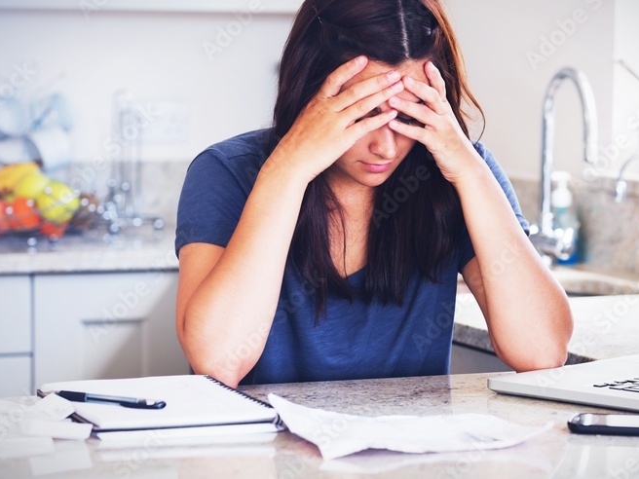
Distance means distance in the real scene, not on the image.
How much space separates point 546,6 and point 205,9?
0.88 meters

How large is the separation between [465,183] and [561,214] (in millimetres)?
1151

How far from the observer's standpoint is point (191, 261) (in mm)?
1384

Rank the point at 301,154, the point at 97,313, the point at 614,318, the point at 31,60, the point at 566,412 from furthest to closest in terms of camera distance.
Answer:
the point at 31,60 > the point at 97,313 > the point at 614,318 > the point at 301,154 > the point at 566,412

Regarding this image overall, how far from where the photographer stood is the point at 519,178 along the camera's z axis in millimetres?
2780

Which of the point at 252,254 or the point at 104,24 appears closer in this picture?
the point at 252,254

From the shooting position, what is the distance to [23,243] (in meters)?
2.45

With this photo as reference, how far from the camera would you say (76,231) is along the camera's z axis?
8.72 ft

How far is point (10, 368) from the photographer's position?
7.53 feet

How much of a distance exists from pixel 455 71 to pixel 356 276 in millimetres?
319

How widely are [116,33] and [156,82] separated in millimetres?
169

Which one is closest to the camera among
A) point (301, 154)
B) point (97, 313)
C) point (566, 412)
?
point (566, 412)

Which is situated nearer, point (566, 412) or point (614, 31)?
point (566, 412)

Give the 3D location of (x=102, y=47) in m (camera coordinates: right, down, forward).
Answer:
(-0.60, -0.53, 2.86)

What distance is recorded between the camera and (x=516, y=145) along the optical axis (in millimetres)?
2813

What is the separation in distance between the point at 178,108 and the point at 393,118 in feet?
5.60

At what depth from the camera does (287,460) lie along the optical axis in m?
0.92

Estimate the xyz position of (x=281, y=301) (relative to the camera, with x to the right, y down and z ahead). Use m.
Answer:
(-0.05, 0.09, 1.46)

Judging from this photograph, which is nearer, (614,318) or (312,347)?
(312,347)

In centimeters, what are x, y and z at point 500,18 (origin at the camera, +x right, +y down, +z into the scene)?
(50, -61, 280)

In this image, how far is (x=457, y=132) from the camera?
1340 mm

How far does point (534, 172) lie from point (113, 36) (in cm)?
121

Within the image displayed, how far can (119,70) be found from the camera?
2.87 meters
